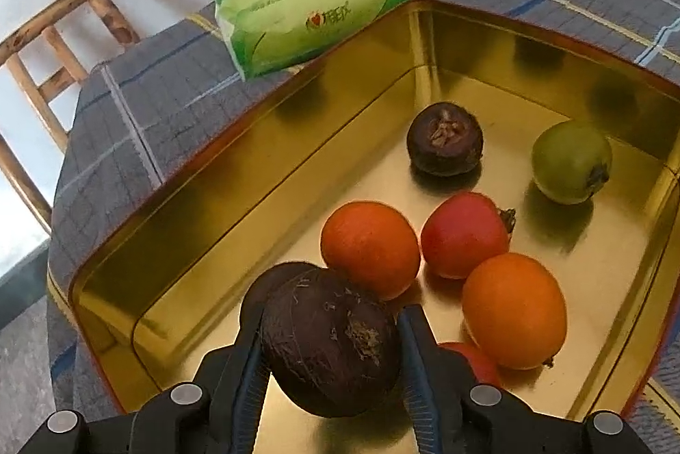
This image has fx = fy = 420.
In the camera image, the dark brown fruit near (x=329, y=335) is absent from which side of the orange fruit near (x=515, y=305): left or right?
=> right
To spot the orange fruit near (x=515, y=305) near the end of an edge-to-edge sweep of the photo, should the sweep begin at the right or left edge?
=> left
